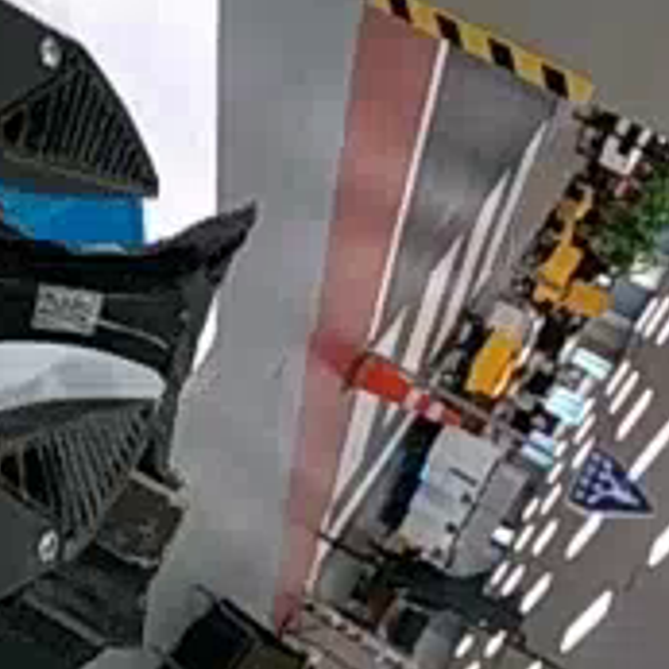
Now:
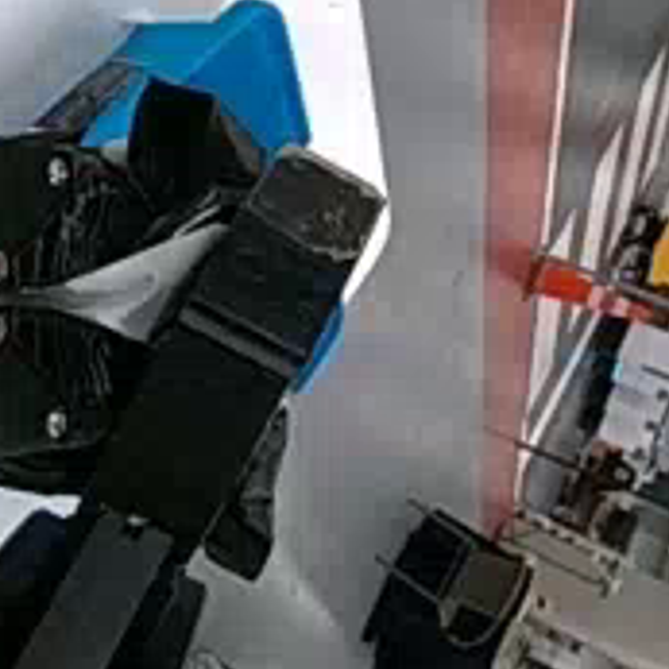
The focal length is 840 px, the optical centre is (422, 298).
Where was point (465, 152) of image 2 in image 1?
[306, 244]
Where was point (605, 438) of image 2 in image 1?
[405, 536]
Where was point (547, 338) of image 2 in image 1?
[360, 431]
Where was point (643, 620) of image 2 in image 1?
out of view
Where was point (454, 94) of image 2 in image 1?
[303, 188]
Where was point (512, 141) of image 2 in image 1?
[353, 238]
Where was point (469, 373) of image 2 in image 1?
[279, 459]
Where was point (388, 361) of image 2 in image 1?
[196, 440]
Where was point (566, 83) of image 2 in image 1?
[412, 191]
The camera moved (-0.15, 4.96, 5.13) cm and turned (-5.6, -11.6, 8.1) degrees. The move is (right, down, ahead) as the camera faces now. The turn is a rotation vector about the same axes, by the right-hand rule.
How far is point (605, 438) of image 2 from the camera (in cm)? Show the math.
In image 1: (405, 536)
Lens distortion: small
Corrected for the turn = (405, 536) rotated by (5.6, 11.6, -8.1) degrees = (603, 441)
Parallax in y = 441 − 438 = 3 px, too small to triangulate
Depth ≈ 810.5 cm
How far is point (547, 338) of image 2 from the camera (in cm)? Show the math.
In image 1: (360, 431)
Lens distortion: small
Corrected for the turn = (360, 431) rotated by (5.6, 11.6, -8.1) degrees = (544, 344)
Parallax in y = 344 − 338 = 6 px, too small to triangulate
Depth ≈ 623.3 cm
